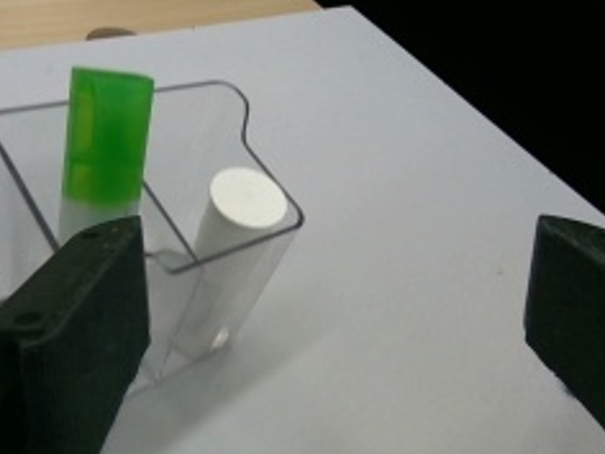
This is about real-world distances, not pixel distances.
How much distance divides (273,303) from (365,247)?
7.8cm

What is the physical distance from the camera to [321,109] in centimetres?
41.1

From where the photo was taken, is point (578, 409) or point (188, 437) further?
point (578, 409)

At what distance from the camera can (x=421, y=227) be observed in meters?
0.36

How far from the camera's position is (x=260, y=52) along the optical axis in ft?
1.42

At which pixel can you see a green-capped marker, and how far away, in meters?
[106, 144], 0.168 meters

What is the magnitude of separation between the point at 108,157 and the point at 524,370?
0.25m

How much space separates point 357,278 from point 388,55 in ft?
0.91

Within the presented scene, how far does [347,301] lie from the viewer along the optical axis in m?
0.30

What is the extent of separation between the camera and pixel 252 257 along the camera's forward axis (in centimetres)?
18.6

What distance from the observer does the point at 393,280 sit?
0.32 m

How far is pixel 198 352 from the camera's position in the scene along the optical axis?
0.23 metres

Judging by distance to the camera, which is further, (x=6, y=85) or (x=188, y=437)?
(x=6, y=85)

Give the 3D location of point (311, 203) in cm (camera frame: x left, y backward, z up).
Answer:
(-0.5, -33.6, 1.4)

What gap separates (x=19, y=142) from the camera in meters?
0.16

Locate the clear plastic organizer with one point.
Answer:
[265,203]

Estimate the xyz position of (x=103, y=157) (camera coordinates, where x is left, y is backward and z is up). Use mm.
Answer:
(61, -168, 21)

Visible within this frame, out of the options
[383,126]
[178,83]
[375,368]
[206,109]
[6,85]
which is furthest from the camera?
[383,126]

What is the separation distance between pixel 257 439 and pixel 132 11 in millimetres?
355
